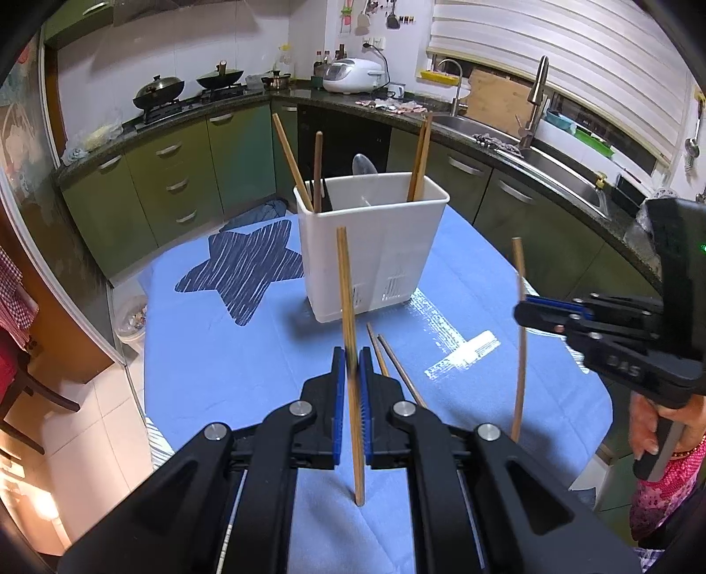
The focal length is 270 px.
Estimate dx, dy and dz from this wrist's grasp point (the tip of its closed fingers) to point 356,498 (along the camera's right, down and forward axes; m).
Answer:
(0.006, 0.151, 0.060)

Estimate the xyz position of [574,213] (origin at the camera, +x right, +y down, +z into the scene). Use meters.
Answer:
(0.614, -0.209, 0.532)

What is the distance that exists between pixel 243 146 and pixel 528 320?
1650mm

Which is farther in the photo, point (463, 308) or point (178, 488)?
point (463, 308)

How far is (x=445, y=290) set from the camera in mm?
379

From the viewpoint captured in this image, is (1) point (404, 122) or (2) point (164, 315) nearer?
(2) point (164, 315)

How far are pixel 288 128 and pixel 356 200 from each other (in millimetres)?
1334

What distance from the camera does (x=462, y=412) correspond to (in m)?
0.259

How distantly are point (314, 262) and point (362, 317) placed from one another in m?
0.117

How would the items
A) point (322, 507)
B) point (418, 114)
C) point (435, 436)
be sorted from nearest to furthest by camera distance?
point (435, 436) → point (322, 507) → point (418, 114)

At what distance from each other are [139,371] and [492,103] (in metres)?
2.032

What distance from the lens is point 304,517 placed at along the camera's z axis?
0.180 meters

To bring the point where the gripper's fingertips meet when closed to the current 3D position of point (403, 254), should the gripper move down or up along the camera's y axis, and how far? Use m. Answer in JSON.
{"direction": "up", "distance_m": 0.072}

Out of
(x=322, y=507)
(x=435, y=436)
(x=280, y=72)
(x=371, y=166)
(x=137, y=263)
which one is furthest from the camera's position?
(x=280, y=72)

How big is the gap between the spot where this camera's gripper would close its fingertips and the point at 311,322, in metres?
0.204

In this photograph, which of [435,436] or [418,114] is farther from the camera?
[418,114]

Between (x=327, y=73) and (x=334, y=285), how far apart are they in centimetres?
141.6

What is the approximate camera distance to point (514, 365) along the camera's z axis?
29.7 centimetres

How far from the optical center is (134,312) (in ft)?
3.146

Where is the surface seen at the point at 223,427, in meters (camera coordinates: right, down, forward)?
(-0.036, 0.039, 0.064)

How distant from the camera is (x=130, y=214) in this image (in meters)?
1.063

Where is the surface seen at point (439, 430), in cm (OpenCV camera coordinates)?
(2.6, 4.0, 6.8)

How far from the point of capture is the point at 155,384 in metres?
0.249

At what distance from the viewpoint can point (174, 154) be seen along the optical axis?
1.070m

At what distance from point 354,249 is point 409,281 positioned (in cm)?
10.4

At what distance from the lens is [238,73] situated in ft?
3.719

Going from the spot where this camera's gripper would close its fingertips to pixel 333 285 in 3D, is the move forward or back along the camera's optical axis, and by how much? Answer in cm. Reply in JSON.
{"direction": "forward", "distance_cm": 14.8}
